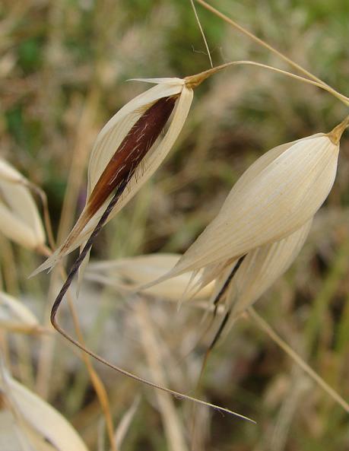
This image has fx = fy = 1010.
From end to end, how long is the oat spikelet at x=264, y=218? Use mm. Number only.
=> 24
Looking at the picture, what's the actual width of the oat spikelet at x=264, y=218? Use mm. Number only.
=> 9
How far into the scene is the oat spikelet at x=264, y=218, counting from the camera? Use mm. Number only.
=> 102
